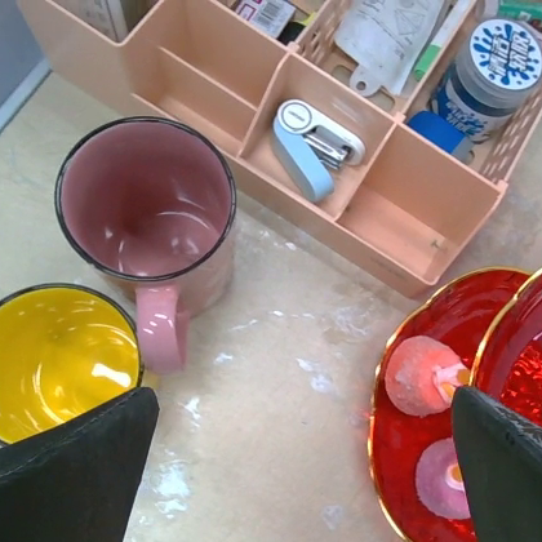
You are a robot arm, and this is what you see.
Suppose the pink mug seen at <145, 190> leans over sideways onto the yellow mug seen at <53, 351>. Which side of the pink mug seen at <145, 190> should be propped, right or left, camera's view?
left

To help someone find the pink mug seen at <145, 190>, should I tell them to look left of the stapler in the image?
yes

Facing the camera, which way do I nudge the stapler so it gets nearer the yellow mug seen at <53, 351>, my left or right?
right

